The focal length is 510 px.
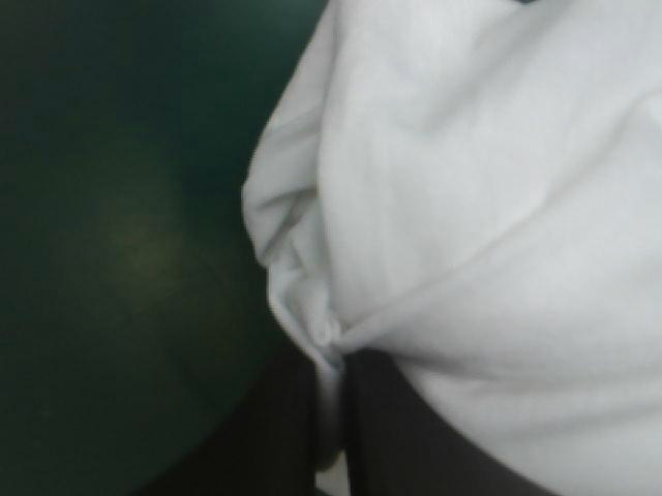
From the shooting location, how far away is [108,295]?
0.489 feet

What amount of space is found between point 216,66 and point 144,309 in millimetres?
73

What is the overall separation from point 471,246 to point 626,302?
35 millimetres

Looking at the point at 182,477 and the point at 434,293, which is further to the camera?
the point at 434,293

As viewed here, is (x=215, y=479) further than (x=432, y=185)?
No

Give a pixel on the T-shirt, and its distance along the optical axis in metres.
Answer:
(465,207), 0.112 metres

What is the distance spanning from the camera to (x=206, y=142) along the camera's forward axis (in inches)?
5.29

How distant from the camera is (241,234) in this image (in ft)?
0.47

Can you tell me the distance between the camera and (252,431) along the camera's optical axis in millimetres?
74

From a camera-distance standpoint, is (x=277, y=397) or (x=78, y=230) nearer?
(x=277, y=397)

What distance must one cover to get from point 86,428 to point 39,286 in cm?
4.9

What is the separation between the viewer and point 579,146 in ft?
0.38

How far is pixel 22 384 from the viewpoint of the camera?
15.9cm

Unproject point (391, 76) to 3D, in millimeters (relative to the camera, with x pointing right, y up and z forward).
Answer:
(15, 33, 116)

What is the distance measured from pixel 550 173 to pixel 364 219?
0.140 ft

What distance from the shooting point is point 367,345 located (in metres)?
0.10

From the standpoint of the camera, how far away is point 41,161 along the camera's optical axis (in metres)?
0.14

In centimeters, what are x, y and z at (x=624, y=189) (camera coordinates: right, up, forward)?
(6.5, 0.7, 11.3)
